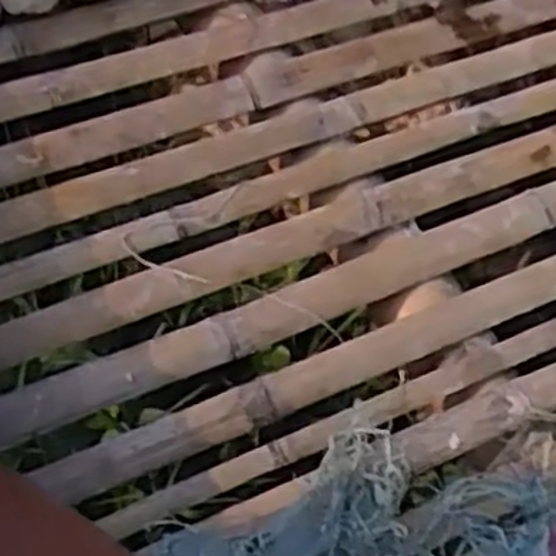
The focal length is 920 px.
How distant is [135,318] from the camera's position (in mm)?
785

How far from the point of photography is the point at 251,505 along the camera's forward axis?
2.391 ft

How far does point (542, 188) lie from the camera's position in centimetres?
95.5

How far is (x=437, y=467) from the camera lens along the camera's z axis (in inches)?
31.68

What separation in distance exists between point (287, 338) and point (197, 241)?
12.0 centimetres

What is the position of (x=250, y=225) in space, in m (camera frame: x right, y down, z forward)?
(-0.026, -0.048, 0.855)

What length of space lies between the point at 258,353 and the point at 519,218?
31.0 centimetres

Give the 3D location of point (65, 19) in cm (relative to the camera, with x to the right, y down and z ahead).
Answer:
(-20.8, -25.2, 91.0)

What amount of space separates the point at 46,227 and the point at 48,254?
29 mm

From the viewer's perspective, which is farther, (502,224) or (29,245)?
(502,224)

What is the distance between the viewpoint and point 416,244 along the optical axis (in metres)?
0.89

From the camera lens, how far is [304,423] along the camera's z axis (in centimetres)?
77.2

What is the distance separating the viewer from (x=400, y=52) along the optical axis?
3.272 ft

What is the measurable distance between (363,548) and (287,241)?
287mm

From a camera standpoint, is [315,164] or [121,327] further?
[315,164]

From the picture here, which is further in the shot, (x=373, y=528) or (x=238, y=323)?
(x=238, y=323)

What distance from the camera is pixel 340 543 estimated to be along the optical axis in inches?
28.20

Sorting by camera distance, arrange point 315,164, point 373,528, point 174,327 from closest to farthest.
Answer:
point 373,528
point 174,327
point 315,164

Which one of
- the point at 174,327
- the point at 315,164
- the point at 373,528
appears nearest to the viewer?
the point at 373,528

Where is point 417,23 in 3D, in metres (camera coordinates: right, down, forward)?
(0.146, -0.267, 1.009)

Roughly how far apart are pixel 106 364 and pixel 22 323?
7.9cm

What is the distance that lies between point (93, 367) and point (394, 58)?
18.48 inches

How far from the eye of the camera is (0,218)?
2.644ft
